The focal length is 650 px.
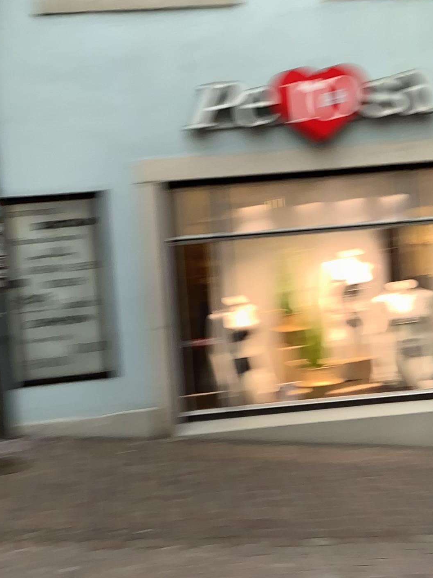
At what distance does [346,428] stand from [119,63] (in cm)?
311

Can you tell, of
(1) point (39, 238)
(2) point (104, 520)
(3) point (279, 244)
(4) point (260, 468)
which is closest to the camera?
(2) point (104, 520)

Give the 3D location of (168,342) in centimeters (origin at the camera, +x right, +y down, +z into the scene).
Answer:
(-35, 39, 473)

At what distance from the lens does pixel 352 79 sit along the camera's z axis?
458 cm

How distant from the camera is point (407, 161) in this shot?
4.72m

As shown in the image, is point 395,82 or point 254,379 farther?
point 254,379

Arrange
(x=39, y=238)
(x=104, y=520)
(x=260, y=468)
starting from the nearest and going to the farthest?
(x=104, y=520), (x=260, y=468), (x=39, y=238)

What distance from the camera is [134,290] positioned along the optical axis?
468 cm

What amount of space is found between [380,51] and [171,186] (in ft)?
5.81

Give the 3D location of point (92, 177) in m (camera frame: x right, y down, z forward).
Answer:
(-0.88, -0.79, 4.57)

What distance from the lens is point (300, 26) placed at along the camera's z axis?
4582mm

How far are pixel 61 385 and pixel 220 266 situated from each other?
1.45 m

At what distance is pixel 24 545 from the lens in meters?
3.10

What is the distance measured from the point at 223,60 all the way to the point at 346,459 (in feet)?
9.41

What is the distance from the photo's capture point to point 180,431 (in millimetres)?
4759

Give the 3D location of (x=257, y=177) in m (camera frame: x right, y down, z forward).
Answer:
(0.30, -0.82, 4.76)

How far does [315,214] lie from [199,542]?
2550 millimetres

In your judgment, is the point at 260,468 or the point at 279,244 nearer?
the point at 260,468

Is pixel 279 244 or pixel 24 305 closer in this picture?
pixel 24 305

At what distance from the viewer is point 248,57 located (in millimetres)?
4581

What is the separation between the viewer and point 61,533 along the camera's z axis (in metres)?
3.25

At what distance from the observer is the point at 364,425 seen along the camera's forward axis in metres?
4.95

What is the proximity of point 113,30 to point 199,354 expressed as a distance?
7.88ft
